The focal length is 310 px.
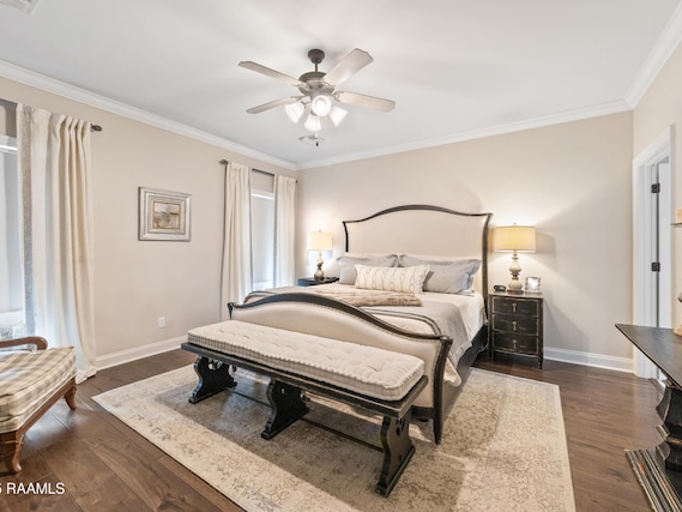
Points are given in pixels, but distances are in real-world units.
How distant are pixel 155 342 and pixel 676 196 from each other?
16.1 ft

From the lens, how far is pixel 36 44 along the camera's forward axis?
233cm

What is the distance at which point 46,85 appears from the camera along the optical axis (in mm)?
2782

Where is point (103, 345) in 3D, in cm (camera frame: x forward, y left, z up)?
(319, 242, -91)

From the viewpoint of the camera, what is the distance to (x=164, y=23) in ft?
6.86

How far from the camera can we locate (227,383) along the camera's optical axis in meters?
2.70

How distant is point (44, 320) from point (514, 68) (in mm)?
4539

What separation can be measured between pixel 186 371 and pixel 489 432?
8.88ft

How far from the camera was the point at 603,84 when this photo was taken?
110 inches

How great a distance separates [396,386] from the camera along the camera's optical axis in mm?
1564

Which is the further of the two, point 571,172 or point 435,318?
point 571,172

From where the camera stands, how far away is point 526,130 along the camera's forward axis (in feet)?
11.8

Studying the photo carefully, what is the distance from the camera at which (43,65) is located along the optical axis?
8.47ft

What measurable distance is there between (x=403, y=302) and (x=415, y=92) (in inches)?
78.0

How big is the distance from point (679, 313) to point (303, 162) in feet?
15.8

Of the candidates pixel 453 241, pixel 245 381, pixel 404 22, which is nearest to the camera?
pixel 404 22

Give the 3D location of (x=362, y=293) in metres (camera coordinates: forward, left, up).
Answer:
(3.06, -0.21, -0.36)

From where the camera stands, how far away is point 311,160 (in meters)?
5.27

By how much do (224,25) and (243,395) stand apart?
8.76 feet

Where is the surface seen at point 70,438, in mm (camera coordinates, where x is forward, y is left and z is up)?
(2003, 1730, -1163)

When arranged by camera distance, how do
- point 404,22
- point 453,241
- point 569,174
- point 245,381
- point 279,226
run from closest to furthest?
point 404,22 → point 245,381 → point 569,174 → point 453,241 → point 279,226

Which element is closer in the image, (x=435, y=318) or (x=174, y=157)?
(x=435, y=318)
